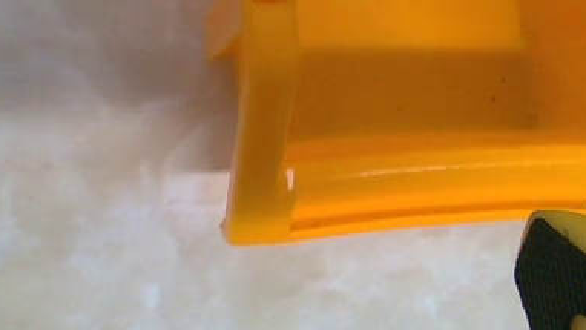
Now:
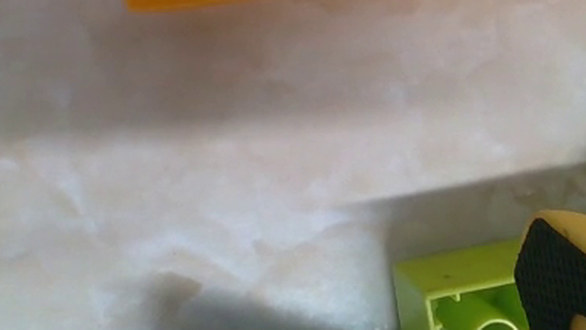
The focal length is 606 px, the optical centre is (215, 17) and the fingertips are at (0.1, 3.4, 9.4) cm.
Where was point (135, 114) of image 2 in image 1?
[212, 315]
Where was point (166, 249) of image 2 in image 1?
out of view
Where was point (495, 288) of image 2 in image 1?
out of view
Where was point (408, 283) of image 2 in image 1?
out of view
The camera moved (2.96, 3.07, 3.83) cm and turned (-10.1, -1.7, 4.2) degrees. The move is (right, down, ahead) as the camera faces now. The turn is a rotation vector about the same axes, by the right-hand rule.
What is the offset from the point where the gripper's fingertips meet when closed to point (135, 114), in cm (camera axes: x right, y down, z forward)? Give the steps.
Match in image 1: (212, 315)
Lens distortion: small
Corrected for the turn = (212, 315) rotated by (10.1, 1.7, -4.2) degrees = (246, 191)
Parallax in x = 246 − 135 = 111 px
Pixels from centre = 246 − 215 = 31 px
Depth = (focal length × move right − pixels from centre × move ahead) ÷ parallax = (606 × 2.96 − 31 × 3.83) ÷ 111 = (1793.76 − 118.73) ÷ 111 = 1675.03 ÷ 111 = 15.1 cm
Right of the camera = (x − centre x) × depth ÷ focal length = (135 − 215) × 15.1 ÷ 606 = -2.0 cm
Down from the camera = (y − centre y) × depth ÷ focal length = (114 − 17) × 15.1 ÷ 606 = 2.4 cm
Offset = (right, down, depth) − fingertips = (-2.0, 2.4, 15.1) − (0.1, 3.4, 9.4) = (-2.1, -1.0, 5.7) cm
Between the fingers? no
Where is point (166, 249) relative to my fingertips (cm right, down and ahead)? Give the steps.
Match in image 1: out of view, so can't triangulate
Estimated depth ≈ 15.0 cm
Right of the camera = (x − centre x) × depth ÷ focal length = (166 − 215) × 15.0 ÷ 606 = -1.2 cm
Down from the camera = (y − centre y) × depth ÷ focal length = (249 − 17) × 15.0 ÷ 606 = 5.7 cm
Offset = (right, down, depth) − fingertips = (-1.2, 5.7, 15.0) − (0.1, 3.4, 9.4) = (-1.3, 2.3, 5.6) cm
Between the fingers? no
